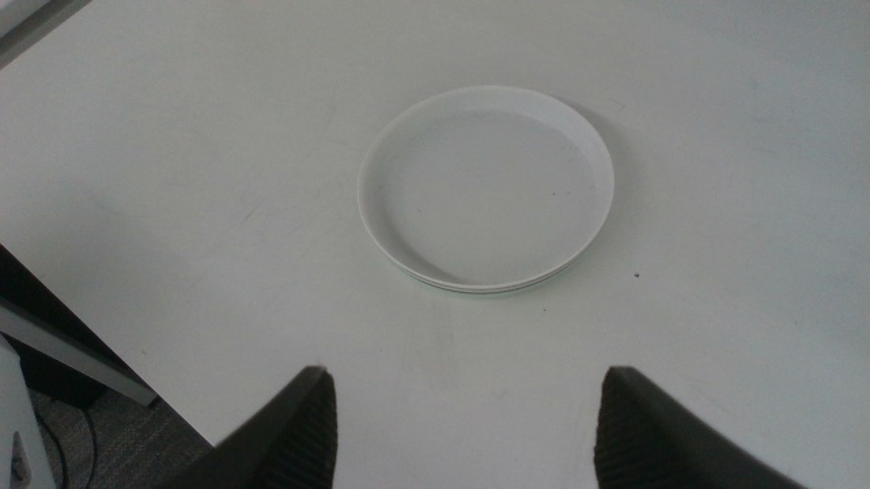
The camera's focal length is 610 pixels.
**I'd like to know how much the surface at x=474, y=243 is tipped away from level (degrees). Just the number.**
1

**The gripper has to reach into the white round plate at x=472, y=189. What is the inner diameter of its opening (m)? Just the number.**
0.18

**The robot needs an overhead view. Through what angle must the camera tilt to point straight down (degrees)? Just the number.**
30

